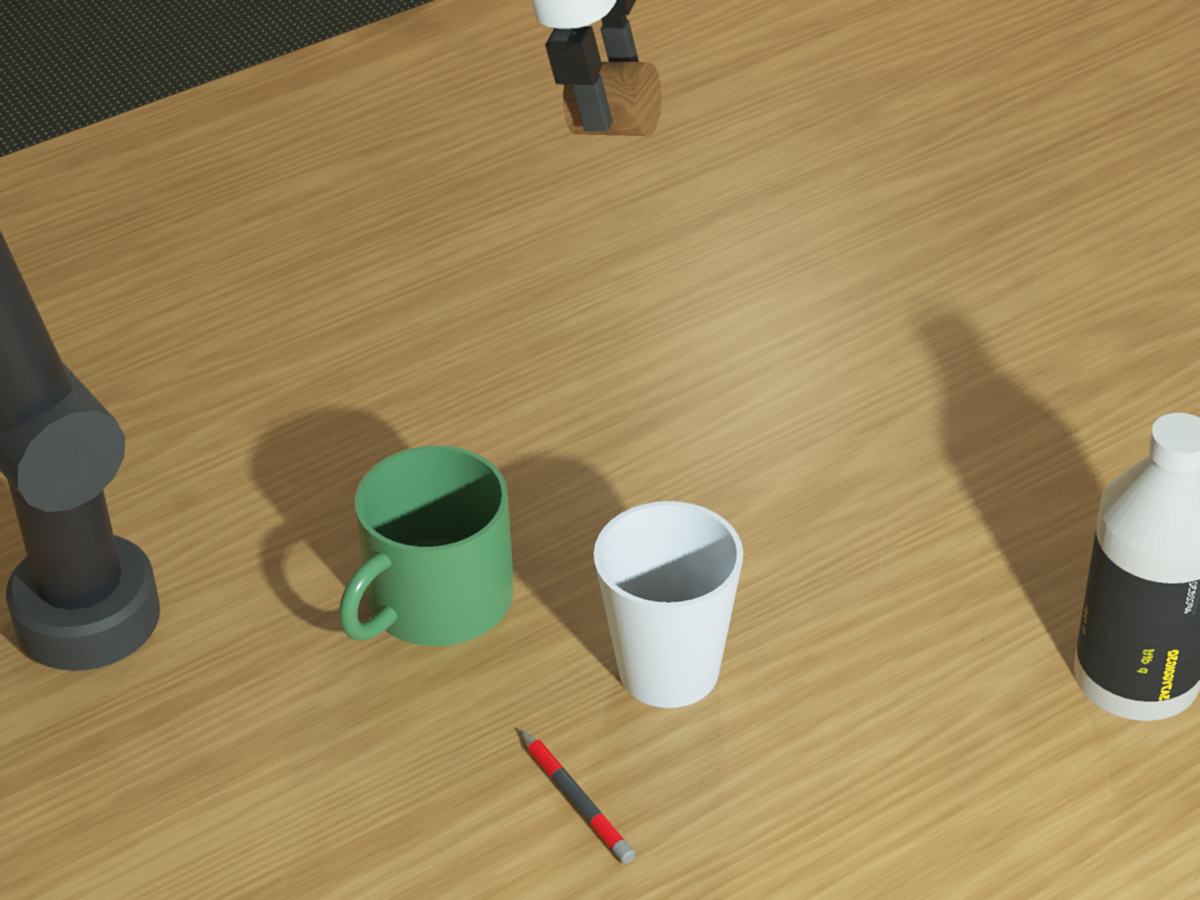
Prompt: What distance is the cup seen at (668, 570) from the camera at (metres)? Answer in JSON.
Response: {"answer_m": 1.32}

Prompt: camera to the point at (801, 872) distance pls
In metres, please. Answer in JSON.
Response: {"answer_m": 1.23}

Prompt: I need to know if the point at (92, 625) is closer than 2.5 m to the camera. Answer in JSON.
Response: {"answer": true}

